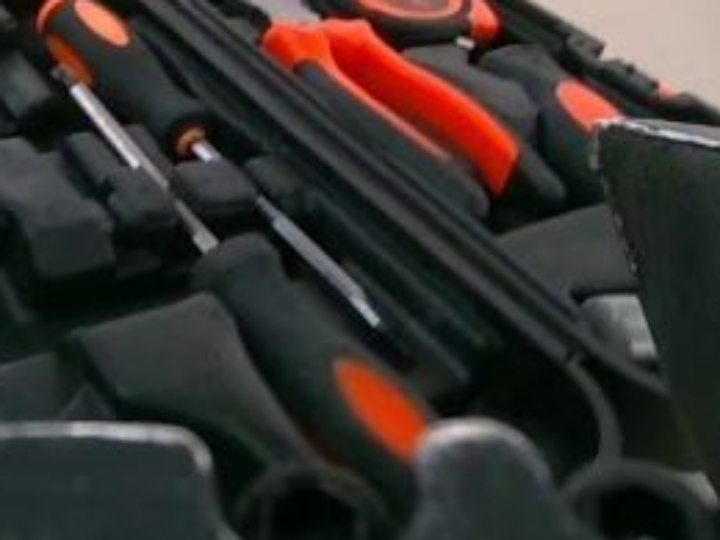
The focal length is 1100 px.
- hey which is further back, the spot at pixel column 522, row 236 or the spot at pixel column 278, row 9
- the spot at pixel column 278, row 9
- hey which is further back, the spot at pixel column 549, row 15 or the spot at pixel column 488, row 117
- the spot at pixel column 549, row 15
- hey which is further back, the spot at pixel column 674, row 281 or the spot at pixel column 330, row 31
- the spot at pixel column 330, row 31
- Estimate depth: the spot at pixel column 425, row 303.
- 26.9 centimetres
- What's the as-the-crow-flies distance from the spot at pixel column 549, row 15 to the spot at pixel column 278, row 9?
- 10.9 centimetres
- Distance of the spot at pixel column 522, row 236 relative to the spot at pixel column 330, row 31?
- 10.5 centimetres
